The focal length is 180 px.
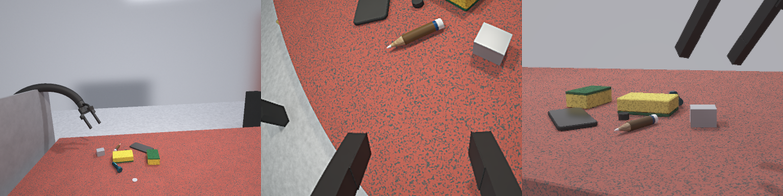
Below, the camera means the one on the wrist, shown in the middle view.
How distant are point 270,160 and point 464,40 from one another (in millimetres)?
1959

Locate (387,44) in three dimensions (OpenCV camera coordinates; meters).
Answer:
(-0.008, -0.087, 0.288)

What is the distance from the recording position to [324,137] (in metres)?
1.295

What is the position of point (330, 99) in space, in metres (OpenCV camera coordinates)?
(-0.104, 0.002, 0.300)

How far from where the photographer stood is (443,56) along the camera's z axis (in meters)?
0.249

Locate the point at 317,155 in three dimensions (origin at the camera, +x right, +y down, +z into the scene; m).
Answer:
(-0.580, 0.426, 1.285)

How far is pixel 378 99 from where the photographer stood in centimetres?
26.7

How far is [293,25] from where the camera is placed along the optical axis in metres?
0.417

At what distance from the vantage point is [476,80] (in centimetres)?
22.3

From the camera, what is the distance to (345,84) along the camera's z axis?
296mm

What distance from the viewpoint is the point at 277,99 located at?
1629 mm

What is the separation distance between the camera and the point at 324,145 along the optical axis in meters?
1.280

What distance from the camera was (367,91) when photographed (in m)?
0.277

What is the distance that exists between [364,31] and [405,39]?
0.093 meters
